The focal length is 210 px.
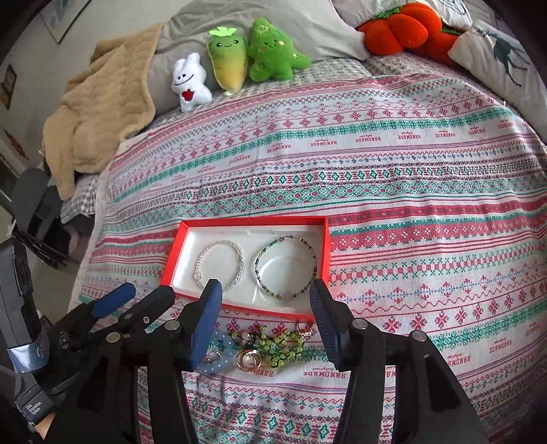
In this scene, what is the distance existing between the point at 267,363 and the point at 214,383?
2.82 inches

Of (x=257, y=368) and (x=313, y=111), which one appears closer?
(x=257, y=368)

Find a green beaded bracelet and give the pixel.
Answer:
(287, 264)

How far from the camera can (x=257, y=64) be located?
0.43 m

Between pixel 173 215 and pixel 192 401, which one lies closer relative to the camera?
pixel 192 401

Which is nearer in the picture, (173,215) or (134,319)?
(134,319)

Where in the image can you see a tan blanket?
(99, 113)

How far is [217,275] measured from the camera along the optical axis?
0.737ft

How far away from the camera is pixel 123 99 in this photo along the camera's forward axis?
576 millimetres

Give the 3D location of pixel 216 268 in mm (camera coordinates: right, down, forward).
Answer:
(-58, 42, 230)

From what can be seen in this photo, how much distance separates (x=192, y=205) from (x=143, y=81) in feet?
2.08

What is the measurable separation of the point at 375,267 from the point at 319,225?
77 millimetres

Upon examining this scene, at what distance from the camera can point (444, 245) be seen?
17.2cm

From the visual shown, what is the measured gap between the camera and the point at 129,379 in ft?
0.16

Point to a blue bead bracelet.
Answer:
(218, 358)

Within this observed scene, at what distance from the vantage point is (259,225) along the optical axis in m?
0.23

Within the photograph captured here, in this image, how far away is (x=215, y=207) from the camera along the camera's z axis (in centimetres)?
31.3

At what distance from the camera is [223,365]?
197 mm

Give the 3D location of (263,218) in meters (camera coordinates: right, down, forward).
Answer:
(-0.005, -0.013, 0.213)

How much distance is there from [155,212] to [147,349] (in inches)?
13.18

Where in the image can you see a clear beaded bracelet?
(218,264)
